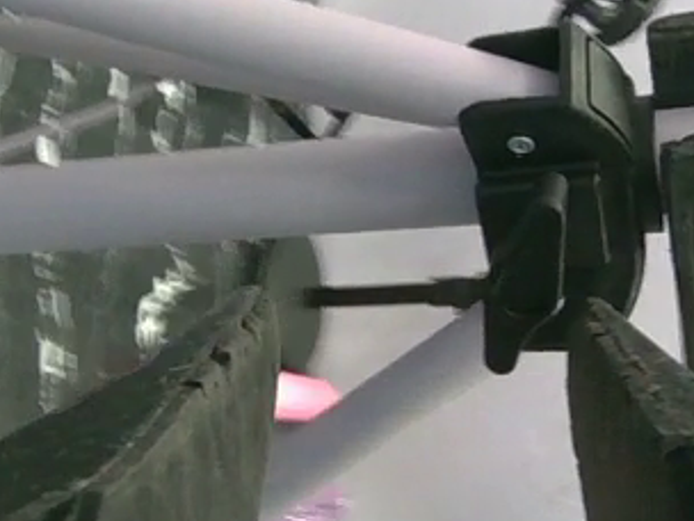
Looking through the camera, the point at (215, 405) is about 11.7 centimeters away.
A string stretched from the point at (565, 252) to the point at (313, 430) would measure 6.5 centimeters.
From the camera's viewpoint, the closer of the point at (357, 211) and the point at (85, 124) is the point at (357, 211).
The range from the camera to the point at (565, 252) is 16.2 centimeters.
Measured from the camera, the farther of the point at (375, 391) and the point at (261, 275) is the point at (261, 275).
The point at (375, 391) lies at a distance from the point at (261, 275) of about 50.1 centimeters.
The straight-line distance between the point at (85, 124) and the point at (215, 405) is 42.3 centimeters.
The camera depth at the point at (313, 430) is 19.7 centimeters.
